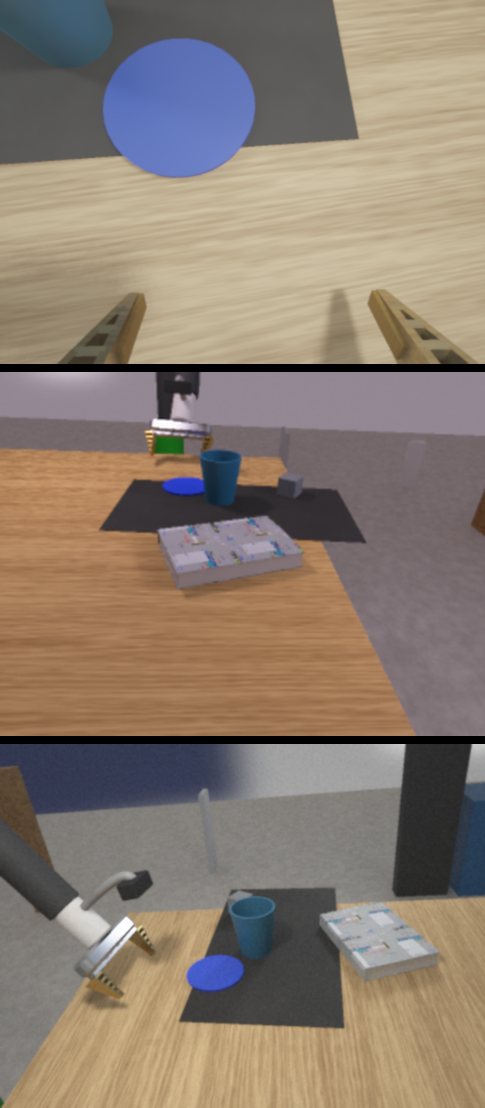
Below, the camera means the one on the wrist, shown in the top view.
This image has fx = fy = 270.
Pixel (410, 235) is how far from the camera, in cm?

15.7 cm.

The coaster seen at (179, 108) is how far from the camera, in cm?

16.2 cm.

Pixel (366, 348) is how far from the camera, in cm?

14.3 cm.

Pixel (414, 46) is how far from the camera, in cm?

18.5 cm.

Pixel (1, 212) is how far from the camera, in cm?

15.0 cm.

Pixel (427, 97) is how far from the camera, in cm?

17.7 cm.

